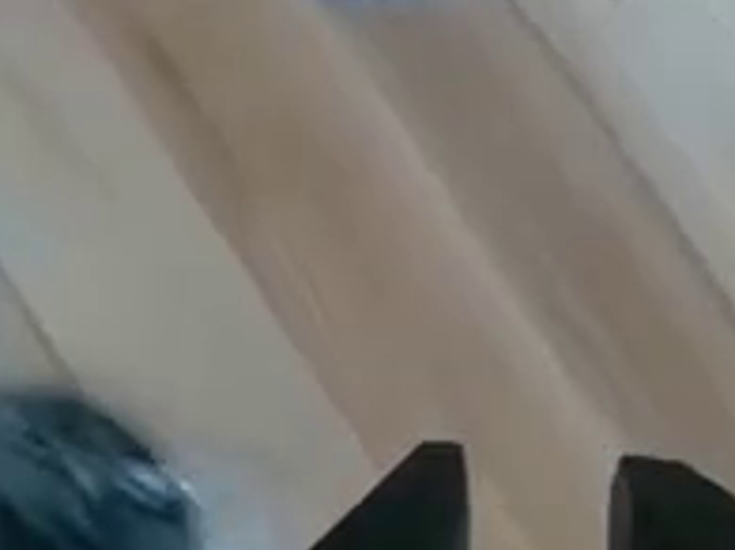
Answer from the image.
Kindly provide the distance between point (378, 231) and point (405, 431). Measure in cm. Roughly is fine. approx. 4 cm
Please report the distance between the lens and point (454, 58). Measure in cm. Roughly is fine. approx. 25 cm
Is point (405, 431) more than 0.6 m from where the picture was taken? no
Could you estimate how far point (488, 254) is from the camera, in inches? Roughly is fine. approx. 10 in
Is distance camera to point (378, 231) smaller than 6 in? no
